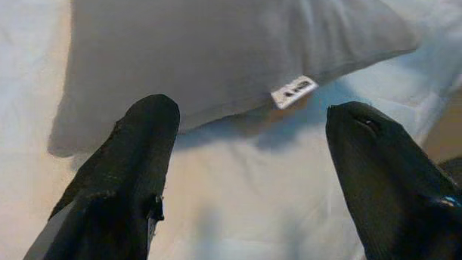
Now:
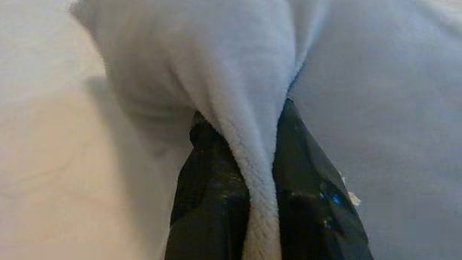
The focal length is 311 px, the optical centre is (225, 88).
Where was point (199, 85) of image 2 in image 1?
moved
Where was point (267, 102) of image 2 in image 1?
moved
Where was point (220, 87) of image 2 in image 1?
moved
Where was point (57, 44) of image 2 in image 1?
out of view
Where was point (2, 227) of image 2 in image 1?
out of view
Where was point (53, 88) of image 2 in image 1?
out of view
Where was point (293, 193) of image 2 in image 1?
on the gripper
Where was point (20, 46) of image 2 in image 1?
out of view
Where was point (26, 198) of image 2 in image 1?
out of view
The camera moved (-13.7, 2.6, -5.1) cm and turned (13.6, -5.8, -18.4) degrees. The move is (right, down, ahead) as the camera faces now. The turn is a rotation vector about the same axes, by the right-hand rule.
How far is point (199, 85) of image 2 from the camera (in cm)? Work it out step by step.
Same point in image 1: it moved, so can't triangulate
Estimated depth: about 7.1 cm
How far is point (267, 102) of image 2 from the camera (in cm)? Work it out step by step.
Same point in image 1: it moved, so can't triangulate
Estimated depth: about 6.8 cm
